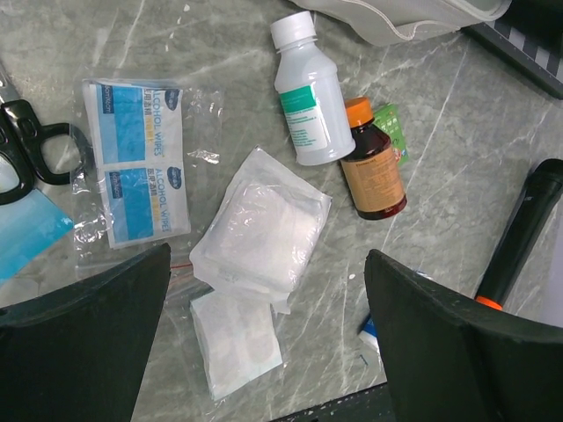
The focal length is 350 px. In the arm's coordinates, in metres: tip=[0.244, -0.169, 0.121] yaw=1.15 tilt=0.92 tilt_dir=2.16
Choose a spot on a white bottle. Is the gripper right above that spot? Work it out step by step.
White bottle: pixel (308, 87)
Spot straight below the gripper: (185, 220)
Error right in the picture: about 0.074 m
Error up in the picture: about 0.090 m
Picture right, in the arm's axes = (cos(yaw), sin(yaw)) = (cos(1.15), sin(1.15)) = (0.408, 0.913)
Picture up, in the arm's axes = (-sin(yaw), cos(yaw)) = (-0.913, 0.408)
Move = error right * picture right + error up * picture up = 0.074 * (0.408, 0.913) + 0.090 * (-0.913, 0.408) = (-0.052, 0.104) m
Target = tip + move = (0.244, -0.169) + (-0.052, 0.104) = (0.192, -0.065) m
Distance to move = sqrt((-0.052)^2 + 0.104^2) = 0.116 m
Lined up (within 0.02 m)? 0.116 >= 0.02, so no
